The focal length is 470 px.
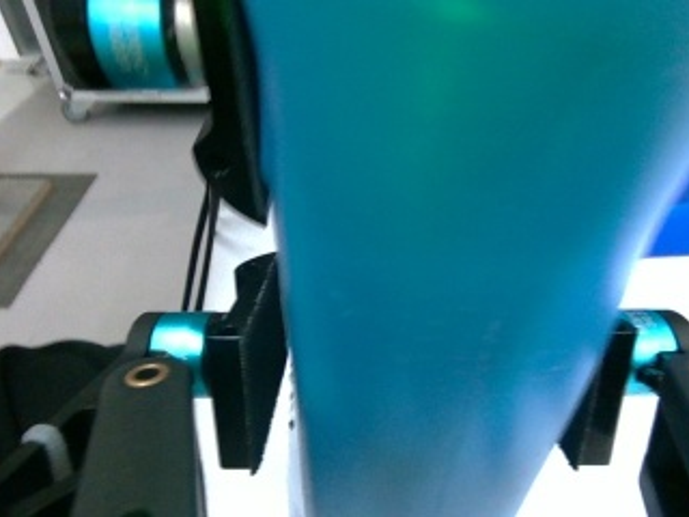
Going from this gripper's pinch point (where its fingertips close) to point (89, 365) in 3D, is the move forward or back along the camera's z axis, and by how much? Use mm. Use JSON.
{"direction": "forward", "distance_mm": 242}

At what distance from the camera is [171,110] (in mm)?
2139

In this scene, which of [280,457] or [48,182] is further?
[48,182]

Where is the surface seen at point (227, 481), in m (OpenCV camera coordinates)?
(-0.049, 0.093, 0.195)

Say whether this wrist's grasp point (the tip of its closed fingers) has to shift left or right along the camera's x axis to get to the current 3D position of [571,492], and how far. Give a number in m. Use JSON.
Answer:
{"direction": "right", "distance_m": 0.086}

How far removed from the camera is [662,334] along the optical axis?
7.7 centimetres

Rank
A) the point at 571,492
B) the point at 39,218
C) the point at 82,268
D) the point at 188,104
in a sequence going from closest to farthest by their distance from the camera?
the point at 571,492 < the point at 82,268 < the point at 39,218 < the point at 188,104

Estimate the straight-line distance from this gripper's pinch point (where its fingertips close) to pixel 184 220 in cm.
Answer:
149.1

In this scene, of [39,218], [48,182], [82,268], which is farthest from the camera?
[48,182]

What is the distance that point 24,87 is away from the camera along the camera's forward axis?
7.633 feet

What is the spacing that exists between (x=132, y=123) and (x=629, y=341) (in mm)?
2259

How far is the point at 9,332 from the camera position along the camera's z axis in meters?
1.136

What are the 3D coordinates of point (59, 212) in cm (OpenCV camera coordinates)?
(-93.1, -15.1, 152.0)

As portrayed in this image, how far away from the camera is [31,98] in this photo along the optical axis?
2.234 meters

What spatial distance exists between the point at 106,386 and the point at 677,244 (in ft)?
1.135

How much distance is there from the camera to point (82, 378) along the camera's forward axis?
346 millimetres

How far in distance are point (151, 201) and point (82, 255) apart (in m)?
0.308

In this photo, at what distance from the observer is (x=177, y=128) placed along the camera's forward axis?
6.607ft

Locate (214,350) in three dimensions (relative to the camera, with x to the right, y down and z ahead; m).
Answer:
(-0.021, 0.015, 0.077)

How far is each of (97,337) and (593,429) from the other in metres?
1.243

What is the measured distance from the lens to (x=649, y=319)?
0.080 metres

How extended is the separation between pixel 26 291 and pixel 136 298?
0.991 feet

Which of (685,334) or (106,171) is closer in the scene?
(685,334)

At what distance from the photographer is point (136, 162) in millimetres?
1783

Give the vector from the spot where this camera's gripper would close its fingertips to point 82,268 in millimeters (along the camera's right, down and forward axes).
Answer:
(-750, 19, 1208)

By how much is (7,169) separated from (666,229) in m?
2.062

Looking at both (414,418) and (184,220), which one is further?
(184,220)
